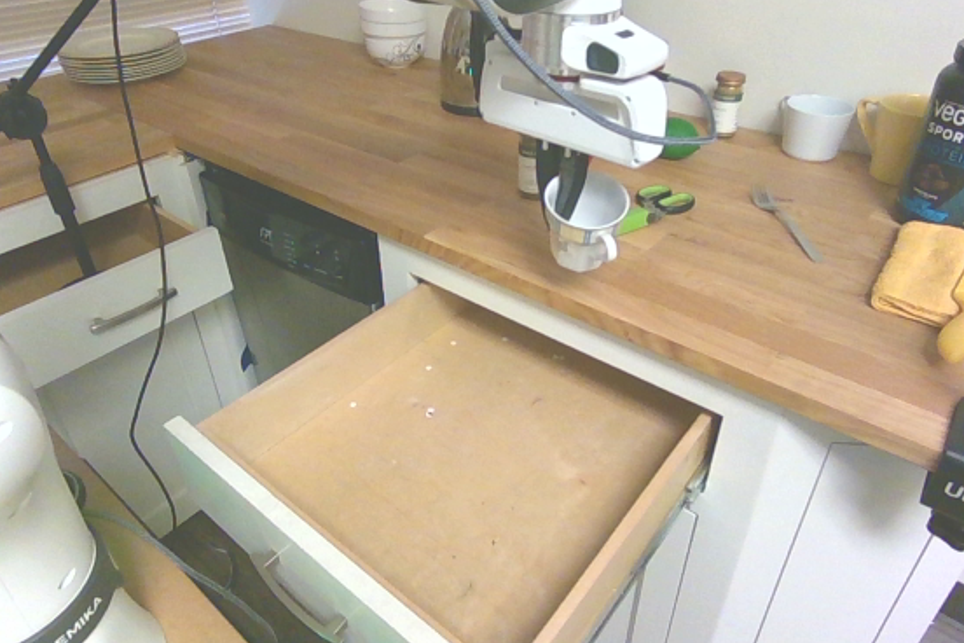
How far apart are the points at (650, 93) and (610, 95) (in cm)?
3.5
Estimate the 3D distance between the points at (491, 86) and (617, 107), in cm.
14.8
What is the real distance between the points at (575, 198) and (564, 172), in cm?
3.5
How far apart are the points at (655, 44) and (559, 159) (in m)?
0.142
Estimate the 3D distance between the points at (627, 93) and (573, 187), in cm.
13.0
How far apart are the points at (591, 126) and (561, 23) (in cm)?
9.5
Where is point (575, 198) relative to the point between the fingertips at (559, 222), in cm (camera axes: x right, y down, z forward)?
1.3, -2.3, -2.3
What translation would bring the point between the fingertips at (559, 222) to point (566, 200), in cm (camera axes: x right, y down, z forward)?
0.3, -2.0, -3.3
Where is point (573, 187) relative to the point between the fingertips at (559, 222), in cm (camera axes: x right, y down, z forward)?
0.9, -3.2, -3.7
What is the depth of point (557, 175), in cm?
67.5
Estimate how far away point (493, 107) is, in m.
0.693
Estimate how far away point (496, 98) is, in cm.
68.5
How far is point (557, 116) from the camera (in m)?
0.638
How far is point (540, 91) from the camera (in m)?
0.645
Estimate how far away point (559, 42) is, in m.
0.578
